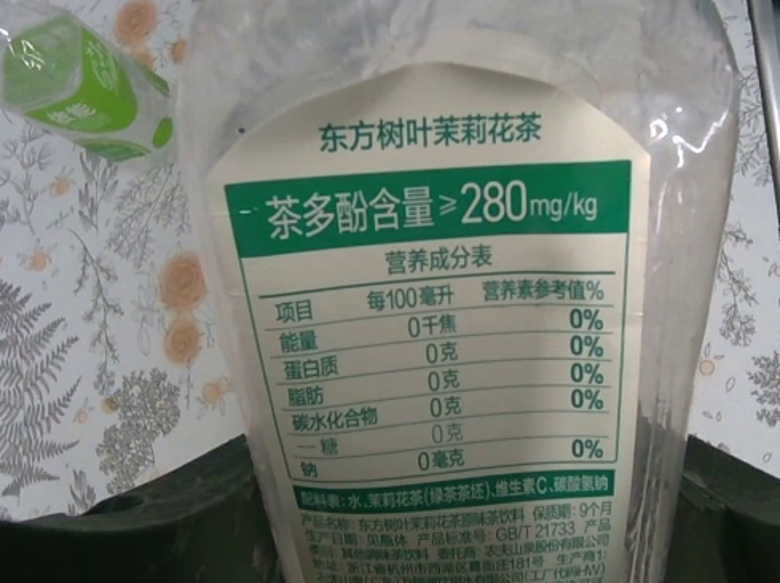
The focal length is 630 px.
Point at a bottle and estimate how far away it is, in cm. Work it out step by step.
Pixel: (35, 61)
Opposite edges: (40, 123), (87, 29)
Size in pixels = √((87 - 40)² + (123 - 29)²) = 105 px
Physical size ≈ 6.1 cm
Distance from the camera = focal length × physical size / size in pixels = 630 × 6.1 / 105 = 36.6 cm
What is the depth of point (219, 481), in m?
0.081
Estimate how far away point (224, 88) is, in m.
0.058
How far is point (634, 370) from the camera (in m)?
0.069
